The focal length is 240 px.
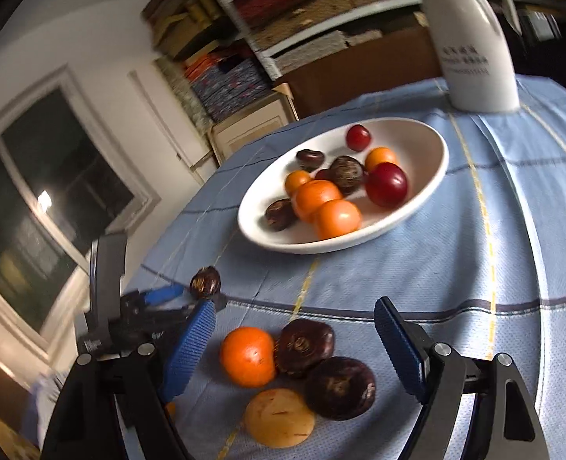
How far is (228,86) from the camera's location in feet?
4.329

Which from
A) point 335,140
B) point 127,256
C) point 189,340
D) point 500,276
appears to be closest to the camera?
point 189,340

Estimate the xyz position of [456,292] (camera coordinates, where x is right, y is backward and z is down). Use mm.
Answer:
(114, -125, 41)

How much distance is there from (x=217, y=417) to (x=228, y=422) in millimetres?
13

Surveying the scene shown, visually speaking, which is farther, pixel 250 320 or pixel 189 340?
pixel 250 320

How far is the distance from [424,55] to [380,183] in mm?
1060

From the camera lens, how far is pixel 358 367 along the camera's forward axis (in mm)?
114

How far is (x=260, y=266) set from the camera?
0.853 ft

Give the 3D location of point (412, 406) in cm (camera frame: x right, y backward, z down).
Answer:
(6.9, -9.1, 9.6)

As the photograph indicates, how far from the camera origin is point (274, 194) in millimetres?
337

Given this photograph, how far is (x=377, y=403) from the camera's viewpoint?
10.5 centimetres

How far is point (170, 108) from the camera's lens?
50.84 inches

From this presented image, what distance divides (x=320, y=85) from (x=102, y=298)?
1.239 m

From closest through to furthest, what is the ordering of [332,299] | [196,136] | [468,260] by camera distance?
[468,260] → [332,299] → [196,136]

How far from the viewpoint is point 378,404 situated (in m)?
0.104

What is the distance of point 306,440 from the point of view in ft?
0.343

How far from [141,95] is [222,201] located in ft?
4.223

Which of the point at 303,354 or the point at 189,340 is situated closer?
the point at 189,340

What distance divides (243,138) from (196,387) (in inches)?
54.88

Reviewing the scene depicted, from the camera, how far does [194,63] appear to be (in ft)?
4.149

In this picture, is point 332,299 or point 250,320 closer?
point 332,299

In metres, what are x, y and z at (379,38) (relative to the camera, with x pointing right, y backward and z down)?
(0.419, -0.766, -0.876)

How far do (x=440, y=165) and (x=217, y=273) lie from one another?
25.8 cm
